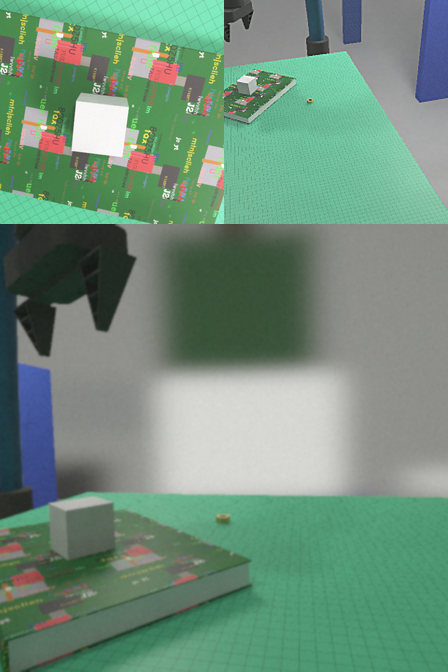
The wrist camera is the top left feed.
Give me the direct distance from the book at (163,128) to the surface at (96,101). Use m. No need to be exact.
approximately 0.07 meters
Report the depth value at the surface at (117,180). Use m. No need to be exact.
approximately 0.31 meters
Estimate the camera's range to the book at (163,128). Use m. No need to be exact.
approximately 0.30 meters
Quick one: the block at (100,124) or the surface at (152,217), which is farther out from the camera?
the surface at (152,217)
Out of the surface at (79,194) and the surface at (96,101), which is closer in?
the surface at (96,101)
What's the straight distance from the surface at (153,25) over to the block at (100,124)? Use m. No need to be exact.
approximately 0.11 meters
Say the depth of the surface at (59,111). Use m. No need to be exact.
approximately 0.29 meters
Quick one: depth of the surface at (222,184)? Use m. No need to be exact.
approximately 0.31 meters
